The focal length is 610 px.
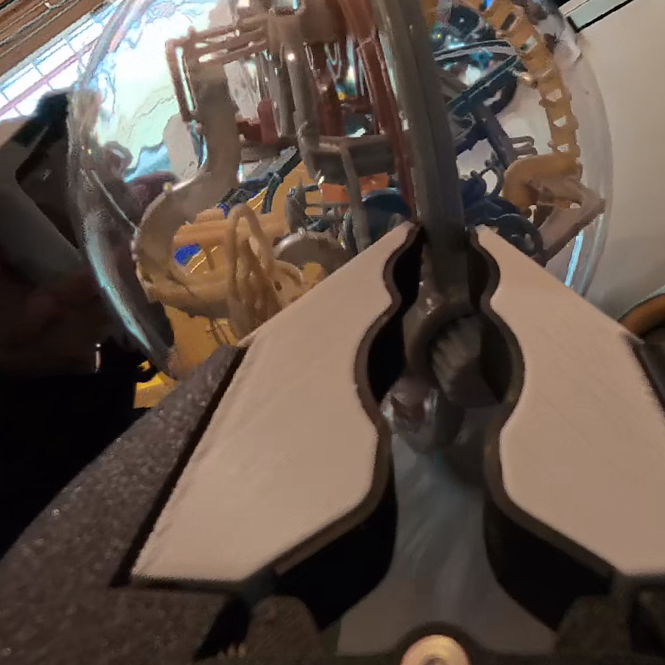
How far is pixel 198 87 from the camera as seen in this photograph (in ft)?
0.540

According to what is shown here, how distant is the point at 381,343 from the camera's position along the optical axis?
3.98 inches

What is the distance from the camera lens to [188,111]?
16.9 cm

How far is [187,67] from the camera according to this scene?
166mm

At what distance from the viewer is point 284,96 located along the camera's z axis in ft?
0.514

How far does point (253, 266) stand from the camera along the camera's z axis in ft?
0.538

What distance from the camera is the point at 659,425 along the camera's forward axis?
0.248ft

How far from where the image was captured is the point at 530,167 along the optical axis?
16.3cm

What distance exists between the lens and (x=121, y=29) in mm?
179
